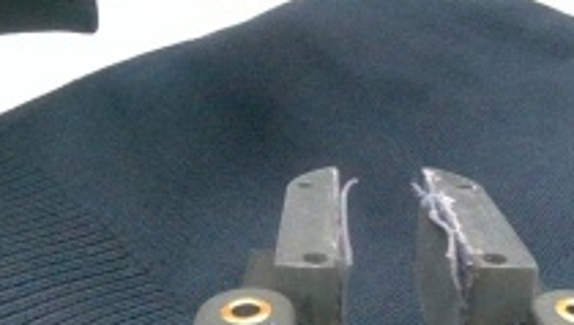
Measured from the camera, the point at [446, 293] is 8.9 cm away.
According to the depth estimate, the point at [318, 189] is 11.0 cm from the camera.
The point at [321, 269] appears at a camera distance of 8.0 cm.
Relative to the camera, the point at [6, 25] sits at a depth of 17.7 cm.
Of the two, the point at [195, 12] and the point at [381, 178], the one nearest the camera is the point at [381, 178].
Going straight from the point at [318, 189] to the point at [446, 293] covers 3.2 cm.
